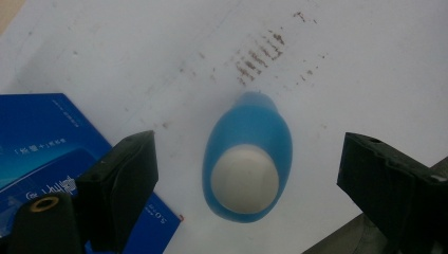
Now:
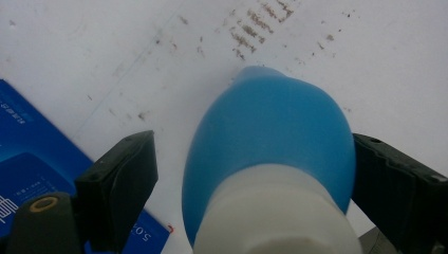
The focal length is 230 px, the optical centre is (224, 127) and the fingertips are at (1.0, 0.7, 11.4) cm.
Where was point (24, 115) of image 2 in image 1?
[78, 121]
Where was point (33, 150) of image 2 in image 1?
[85, 146]
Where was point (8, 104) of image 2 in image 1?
[68, 112]
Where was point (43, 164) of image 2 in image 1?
[91, 158]
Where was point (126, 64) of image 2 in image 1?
[156, 85]
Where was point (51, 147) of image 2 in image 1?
[96, 146]
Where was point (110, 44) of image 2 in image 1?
[145, 71]
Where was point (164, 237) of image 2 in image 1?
[176, 224]
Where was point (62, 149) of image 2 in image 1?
[103, 148]
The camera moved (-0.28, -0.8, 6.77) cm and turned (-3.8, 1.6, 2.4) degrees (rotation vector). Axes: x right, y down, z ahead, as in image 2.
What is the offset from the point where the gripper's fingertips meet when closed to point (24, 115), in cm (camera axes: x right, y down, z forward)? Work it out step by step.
Same point in image 1: (78, 121)
Lens distortion: small
With the camera's turn undone = (78, 121) rotated by (3.8, -1.6, -2.4) degrees = (68, 112)
Parallax in x = 68 - 24 = 44 px
Pixels from centre = 68 - 224 = -156 px
Depth = (focal length * move right - pixels from centre * move ahead) / parallax = (230 * (-0.28) - (-156) * 6.77) / 44 = (-64.4 - (-1056.12)) / 44 = 991.72 / 44 = 22.5 cm
Right of the camera: about -19.7 cm
Down from the camera: about -1.1 cm
From the fingertips = (right, down, depth) - fingertips = (-19.7, -1.1, 22.5) - (1.0, 0.7, 11.4) = (-20.7, -1.8, 11.1) cm
Between the fingers? no
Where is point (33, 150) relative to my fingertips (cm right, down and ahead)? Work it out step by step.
Same point in image 1: (85, 146)
Lens distortion: small
With the camera's turn undone = (85, 146) rotated by (3.8, -1.6, -2.4) degrees = (77, 137)
Parallax in x = 77 - 33 = 44 px
Pixels from centre = 77 - 224 = -147 px
Depth = (focal length * move right - pixels from centre * move ahead) / parallax = (230 * (-0.28) - (-147) * 6.77) / 44 = (-64.4 - (-995.19)) / 44 = 930.79 / 44 = 21.2 cm
Right of the camera: about -17.8 cm
Down from the camera: about 2.2 cm
From the fingertips = (right, down, depth) - fingertips = (-17.8, 2.2, 21.2) - (1.0, 0.7, 11.4) = (-18.8, 1.5, 9.8) cm
Between the fingers? no
